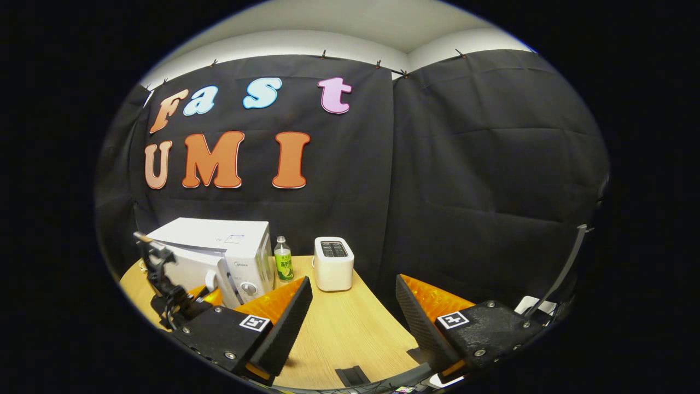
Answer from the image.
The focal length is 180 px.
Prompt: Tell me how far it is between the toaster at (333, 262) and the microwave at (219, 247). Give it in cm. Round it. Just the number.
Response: 35

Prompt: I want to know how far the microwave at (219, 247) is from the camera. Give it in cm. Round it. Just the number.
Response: 34

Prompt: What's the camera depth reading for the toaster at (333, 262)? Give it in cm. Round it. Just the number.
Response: 52

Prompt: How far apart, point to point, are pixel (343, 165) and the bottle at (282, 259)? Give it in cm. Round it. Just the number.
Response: 62

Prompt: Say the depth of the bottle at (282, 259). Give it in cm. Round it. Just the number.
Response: 56

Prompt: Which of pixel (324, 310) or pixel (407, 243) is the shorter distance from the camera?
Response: pixel (324, 310)

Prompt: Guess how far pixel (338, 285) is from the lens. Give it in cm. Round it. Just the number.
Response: 54

